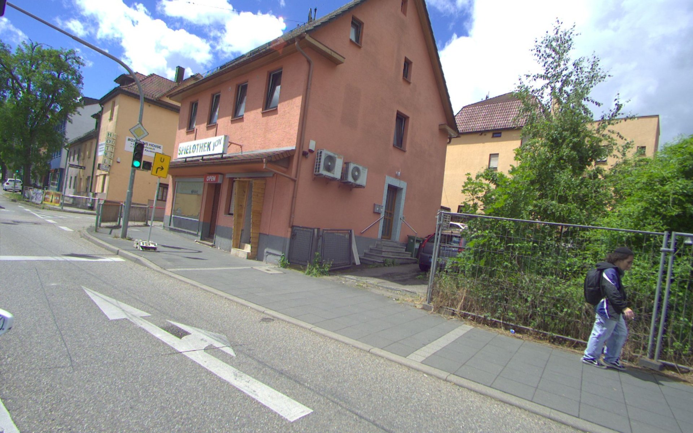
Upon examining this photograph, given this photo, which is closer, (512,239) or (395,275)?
(512,239)

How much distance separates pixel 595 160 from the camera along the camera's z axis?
8.31 meters

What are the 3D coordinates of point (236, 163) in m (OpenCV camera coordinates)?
(-3.55, -1.93, 11.37)

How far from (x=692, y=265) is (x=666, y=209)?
0.93 m

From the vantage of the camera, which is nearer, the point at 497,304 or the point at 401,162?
the point at 497,304

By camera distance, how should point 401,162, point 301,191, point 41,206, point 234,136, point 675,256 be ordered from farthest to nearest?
point 41,206 > point 401,162 > point 234,136 > point 301,191 > point 675,256

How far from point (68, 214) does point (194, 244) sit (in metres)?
14.3

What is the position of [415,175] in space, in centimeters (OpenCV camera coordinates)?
(290, -208, 1521)

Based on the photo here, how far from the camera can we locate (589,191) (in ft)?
24.6

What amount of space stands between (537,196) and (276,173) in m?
6.75

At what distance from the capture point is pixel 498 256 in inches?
270

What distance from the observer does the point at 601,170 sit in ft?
24.4

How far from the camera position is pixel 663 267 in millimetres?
5777

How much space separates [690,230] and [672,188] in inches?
29.7

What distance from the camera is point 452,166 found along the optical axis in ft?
114

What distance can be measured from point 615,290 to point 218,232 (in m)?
12.1

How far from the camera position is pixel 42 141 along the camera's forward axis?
32284 millimetres

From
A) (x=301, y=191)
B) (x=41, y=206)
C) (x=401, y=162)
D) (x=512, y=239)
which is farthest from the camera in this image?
(x=41, y=206)

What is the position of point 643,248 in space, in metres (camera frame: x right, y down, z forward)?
(5.32, 0.39, 6.41)

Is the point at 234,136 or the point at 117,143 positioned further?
the point at 117,143

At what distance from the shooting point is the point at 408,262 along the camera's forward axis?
44.8ft

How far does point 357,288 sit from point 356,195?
188 inches

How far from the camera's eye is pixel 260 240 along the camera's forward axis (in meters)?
11.4
